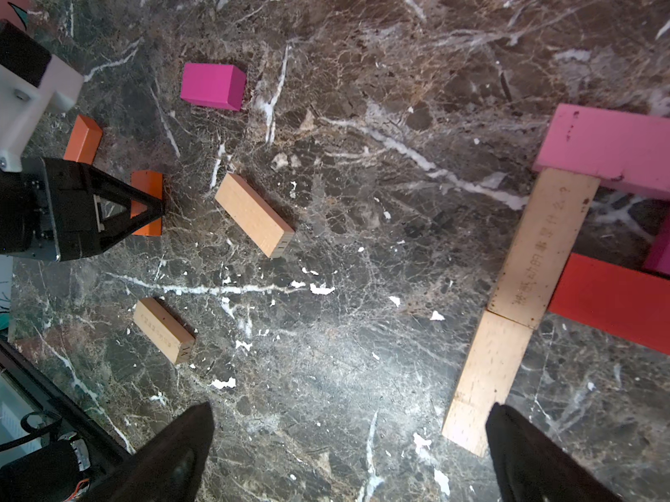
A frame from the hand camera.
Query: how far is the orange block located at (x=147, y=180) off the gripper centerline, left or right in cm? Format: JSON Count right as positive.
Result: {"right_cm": -19.9}
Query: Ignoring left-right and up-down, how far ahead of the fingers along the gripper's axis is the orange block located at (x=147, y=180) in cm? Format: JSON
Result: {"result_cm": 21.6}
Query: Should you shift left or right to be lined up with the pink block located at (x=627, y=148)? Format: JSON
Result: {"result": "right"}
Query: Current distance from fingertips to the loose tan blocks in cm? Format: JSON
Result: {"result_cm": 16.9}
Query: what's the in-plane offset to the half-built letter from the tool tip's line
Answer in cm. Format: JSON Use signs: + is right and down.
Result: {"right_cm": 10.0, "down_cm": -2.8}
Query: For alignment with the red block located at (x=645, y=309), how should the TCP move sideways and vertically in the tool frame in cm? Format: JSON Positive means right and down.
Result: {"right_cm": 13.5, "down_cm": -1.2}
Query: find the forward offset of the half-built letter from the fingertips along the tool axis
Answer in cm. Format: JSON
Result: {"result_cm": 6.9}
